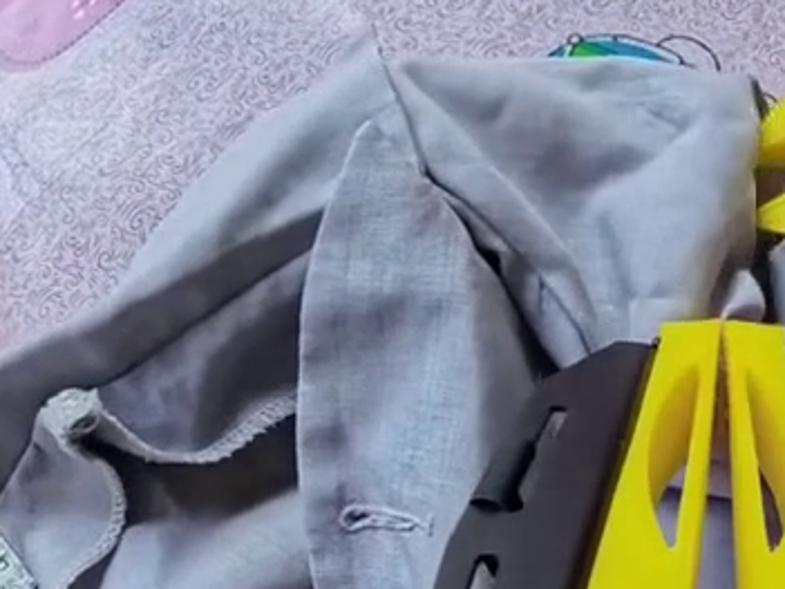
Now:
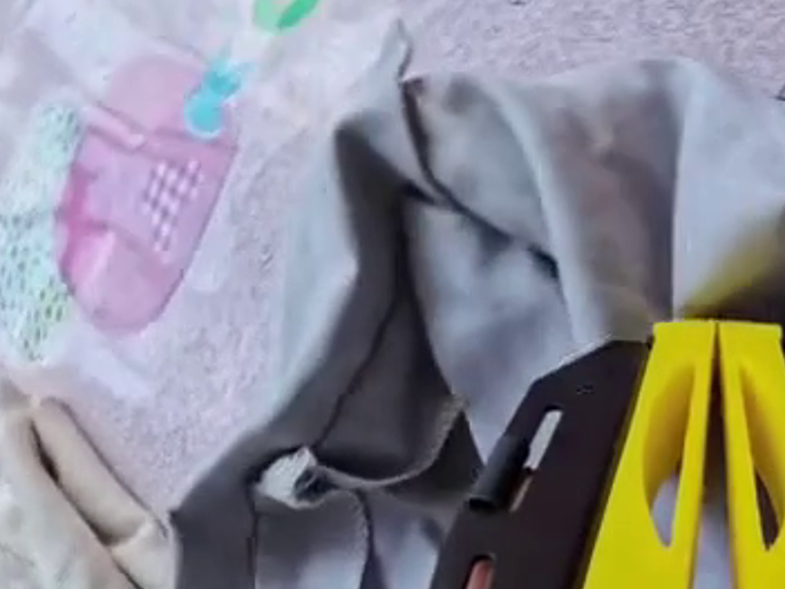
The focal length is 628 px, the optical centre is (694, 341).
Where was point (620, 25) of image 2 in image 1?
out of view
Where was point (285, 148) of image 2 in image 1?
out of view
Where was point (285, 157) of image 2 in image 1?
out of view
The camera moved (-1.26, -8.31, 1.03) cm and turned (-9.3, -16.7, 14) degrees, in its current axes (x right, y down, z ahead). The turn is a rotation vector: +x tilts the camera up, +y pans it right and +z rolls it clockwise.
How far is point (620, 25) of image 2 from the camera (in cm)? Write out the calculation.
Same point in image 1: out of view, so can't triangulate
Depth by eye ≈ 23.5 cm
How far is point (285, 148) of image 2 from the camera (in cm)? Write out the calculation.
Same point in image 1: out of view, so can't triangulate
Depth by eye ≈ 23.5 cm
